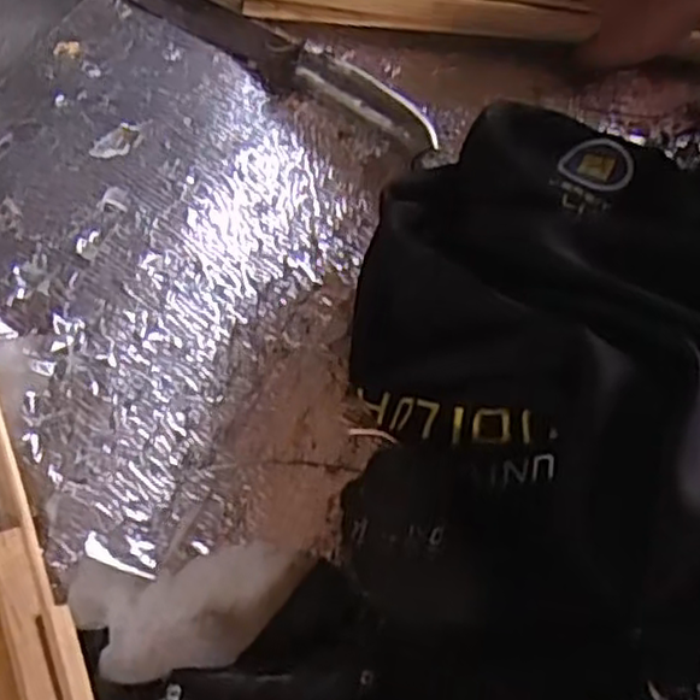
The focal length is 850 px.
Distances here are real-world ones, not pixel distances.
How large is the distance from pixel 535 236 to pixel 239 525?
0.773 ft

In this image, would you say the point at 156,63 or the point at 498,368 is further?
the point at 156,63

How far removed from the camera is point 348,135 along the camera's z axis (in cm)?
62.0

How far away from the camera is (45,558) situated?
43.8 centimetres

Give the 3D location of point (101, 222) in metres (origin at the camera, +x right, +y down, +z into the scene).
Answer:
(-0.160, -0.082, 0.532)

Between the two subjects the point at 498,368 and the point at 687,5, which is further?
the point at 687,5

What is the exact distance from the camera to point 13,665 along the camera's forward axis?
1.349 ft

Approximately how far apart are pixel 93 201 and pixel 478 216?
0.808 feet

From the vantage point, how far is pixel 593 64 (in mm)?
659

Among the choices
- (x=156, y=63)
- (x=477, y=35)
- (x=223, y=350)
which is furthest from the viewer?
(x=477, y=35)

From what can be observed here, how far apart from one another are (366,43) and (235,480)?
365 millimetres

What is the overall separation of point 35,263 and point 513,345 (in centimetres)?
29.2

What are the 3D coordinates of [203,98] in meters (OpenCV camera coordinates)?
(-0.105, -0.181, 0.591)

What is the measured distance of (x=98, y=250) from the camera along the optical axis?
521 millimetres

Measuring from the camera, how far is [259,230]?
568 millimetres

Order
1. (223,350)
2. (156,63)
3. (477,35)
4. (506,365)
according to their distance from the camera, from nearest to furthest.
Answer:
(506,365), (223,350), (156,63), (477,35)

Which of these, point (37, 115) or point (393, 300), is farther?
point (37, 115)

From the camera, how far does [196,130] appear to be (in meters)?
0.578

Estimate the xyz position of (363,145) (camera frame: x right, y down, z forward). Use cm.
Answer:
(1.0, -15.1, 62.0)

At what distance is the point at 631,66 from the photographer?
650 mm

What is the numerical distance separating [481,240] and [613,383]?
0.118 m

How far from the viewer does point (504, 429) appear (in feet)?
1.573

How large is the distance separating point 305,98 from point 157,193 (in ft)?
0.486
